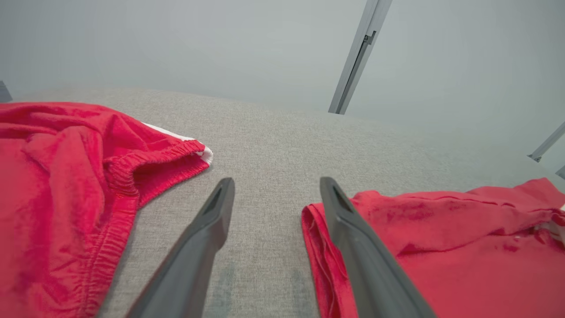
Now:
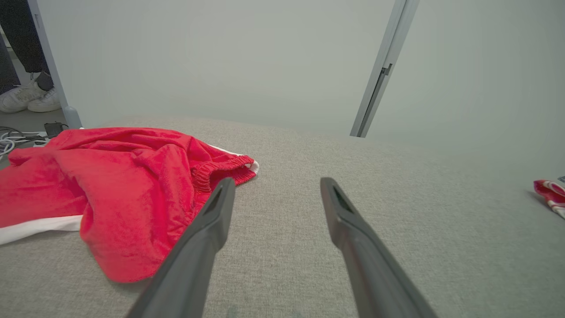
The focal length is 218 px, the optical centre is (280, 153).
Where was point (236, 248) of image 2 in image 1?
hidden
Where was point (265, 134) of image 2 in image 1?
[227, 110]
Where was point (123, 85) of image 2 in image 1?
[54, 48]
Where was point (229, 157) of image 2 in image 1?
[171, 143]
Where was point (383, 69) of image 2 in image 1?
[366, 36]
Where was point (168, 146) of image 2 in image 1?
[69, 131]
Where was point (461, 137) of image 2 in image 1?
[440, 114]
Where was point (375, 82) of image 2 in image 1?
[357, 51]
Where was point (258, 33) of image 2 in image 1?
out of view
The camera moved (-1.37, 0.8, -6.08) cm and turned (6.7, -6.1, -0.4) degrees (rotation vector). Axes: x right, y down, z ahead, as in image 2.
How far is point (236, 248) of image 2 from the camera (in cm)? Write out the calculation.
Match in image 1: hidden, so can't triangulate
Depth by eye ≈ 18.4 cm
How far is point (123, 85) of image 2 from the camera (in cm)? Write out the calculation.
Match in image 1: (54, 48)
Lens distortion: too large to triangulate
Depth by eye ≈ 56.8 cm
